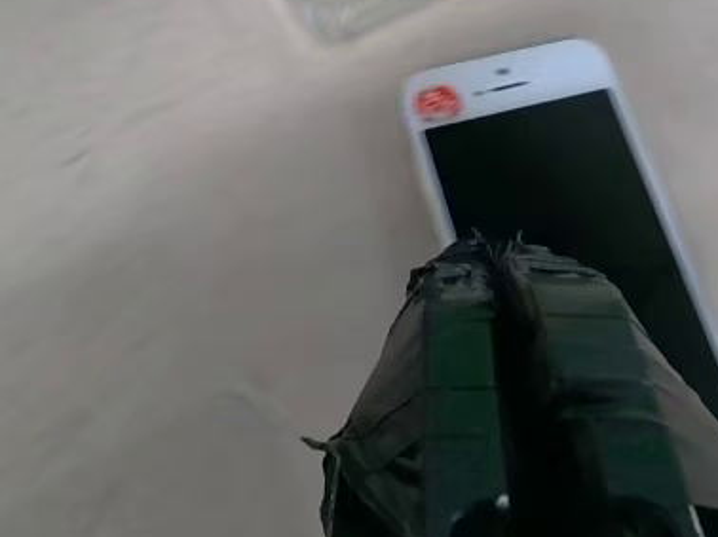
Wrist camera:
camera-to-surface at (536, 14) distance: 18.4 centimetres
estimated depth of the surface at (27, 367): 16.2 centimetres
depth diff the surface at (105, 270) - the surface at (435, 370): 10.2 centimetres
